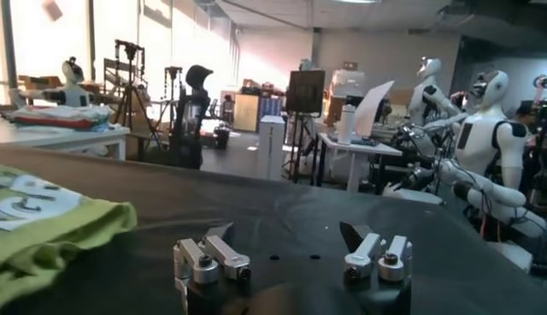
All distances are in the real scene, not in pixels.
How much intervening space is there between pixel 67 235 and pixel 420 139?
2.79m

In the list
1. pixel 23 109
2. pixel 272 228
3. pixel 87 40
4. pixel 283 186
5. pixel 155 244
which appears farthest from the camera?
pixel 87 40

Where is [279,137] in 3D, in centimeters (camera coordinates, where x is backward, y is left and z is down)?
(-131.0, -2.4, -11.4)

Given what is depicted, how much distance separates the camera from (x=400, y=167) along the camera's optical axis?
3.68 m

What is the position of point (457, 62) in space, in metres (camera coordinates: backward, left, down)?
(-7.090, -4.657, -2.518)

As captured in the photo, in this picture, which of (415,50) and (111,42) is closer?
(111,42)

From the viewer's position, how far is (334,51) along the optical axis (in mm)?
7138

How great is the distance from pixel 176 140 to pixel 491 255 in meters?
1.94

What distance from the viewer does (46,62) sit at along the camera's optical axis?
12.525 ft

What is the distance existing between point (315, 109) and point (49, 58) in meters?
3.94

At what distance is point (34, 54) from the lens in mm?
3645

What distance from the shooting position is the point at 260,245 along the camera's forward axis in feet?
1.27

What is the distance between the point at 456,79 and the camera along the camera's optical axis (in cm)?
720.7

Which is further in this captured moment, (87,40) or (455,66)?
(455,66)

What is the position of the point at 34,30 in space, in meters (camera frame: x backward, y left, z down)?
(-3.608, 3.105, -1.698)

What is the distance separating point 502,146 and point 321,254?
1.66 m

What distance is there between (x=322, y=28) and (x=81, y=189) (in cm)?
744.4

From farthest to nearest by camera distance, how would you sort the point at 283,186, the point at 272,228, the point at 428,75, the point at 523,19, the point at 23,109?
the point at 523,19 > the point at 428,75 > the point at 23,109 > the point at 283,186 > the point at 272,228

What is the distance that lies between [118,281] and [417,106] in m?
2.92

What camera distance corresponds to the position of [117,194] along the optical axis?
1.646 ft

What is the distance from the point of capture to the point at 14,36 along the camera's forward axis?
11.108 feet

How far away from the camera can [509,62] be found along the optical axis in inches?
276.39
